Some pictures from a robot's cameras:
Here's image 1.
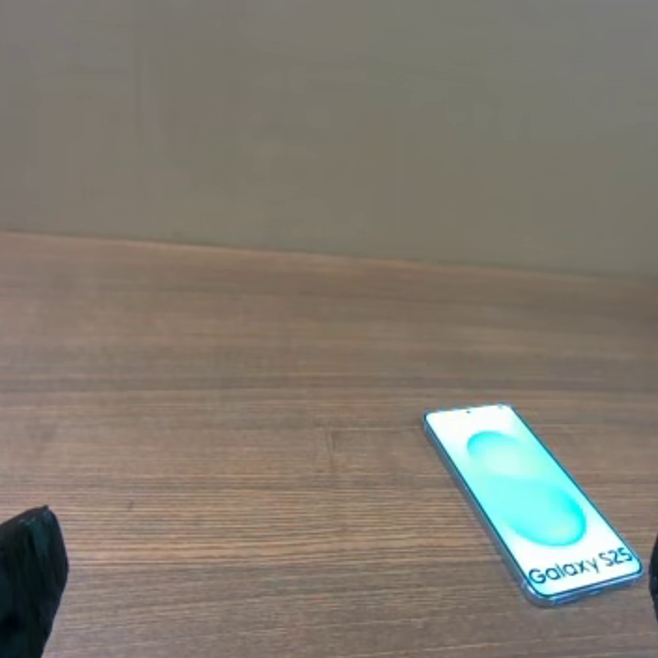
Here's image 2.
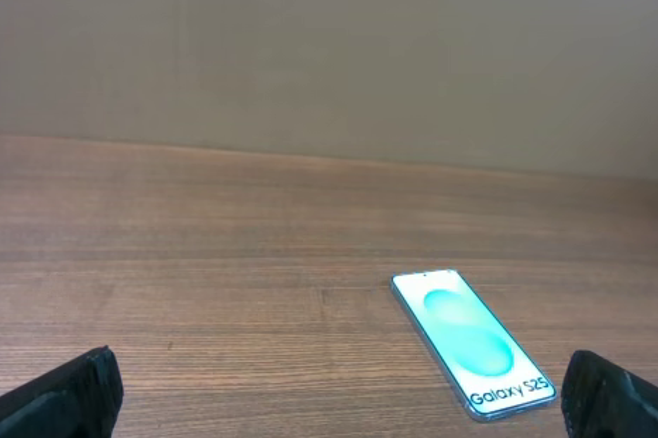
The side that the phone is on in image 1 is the right.
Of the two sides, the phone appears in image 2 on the right.
